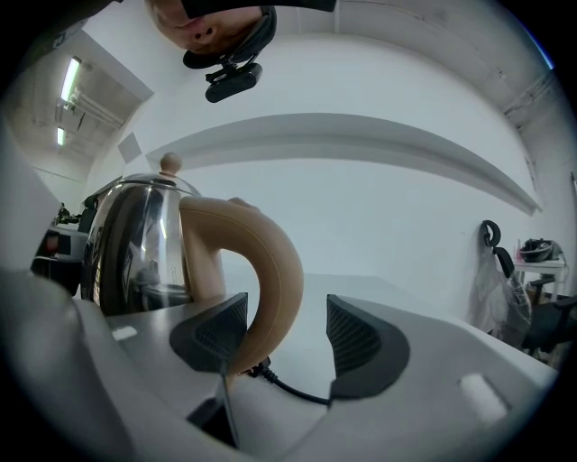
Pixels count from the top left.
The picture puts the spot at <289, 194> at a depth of 67.5 cm.
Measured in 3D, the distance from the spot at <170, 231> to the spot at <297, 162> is 70.4 cm.
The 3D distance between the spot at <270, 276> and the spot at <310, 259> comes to 59.1 cm.
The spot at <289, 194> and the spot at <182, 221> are 62.4 cm apart.
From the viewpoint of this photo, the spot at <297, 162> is 67.4 cm away.
